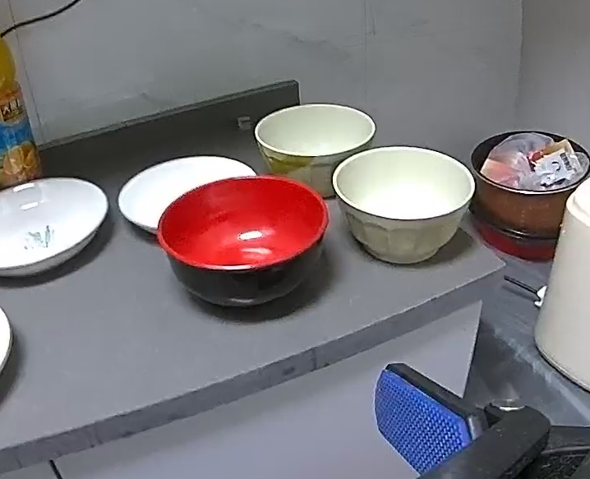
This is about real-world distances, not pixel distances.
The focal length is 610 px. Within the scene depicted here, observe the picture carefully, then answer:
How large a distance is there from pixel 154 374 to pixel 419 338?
268 millimetres

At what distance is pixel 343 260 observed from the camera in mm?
643

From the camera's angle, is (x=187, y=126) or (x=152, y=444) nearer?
(x=152, y=444)

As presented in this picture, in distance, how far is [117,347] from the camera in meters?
0.545

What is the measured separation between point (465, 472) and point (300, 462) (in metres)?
0.588

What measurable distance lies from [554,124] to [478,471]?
4.042 ft

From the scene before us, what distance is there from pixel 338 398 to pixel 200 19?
57.0 cm

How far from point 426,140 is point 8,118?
2.547 ft

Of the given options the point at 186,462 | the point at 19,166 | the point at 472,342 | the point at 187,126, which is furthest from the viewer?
the point at 187,126

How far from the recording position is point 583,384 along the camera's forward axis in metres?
0.752

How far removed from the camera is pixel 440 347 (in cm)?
63.8

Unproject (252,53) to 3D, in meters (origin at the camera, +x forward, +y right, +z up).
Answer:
(0.911, -0.060, 0.286)

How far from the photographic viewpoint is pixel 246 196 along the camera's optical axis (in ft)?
2.097

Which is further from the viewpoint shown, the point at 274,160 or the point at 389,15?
the point at 389,15

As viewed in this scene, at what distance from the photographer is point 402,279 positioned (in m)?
0.608

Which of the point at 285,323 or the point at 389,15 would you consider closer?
the point at 285,323

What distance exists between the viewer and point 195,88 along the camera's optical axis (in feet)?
2.941

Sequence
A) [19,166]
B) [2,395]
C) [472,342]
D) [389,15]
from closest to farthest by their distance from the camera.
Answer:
[2,395]
[472,342]
[19,166]
[389,15]

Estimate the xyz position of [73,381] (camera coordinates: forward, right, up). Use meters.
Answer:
(0.507, -0.193, -0.129)

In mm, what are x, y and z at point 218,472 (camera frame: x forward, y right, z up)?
(577, -69, -233)

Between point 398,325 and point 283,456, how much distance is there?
179mm

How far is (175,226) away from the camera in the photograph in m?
0.593

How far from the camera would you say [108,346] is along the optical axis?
54.5 cm
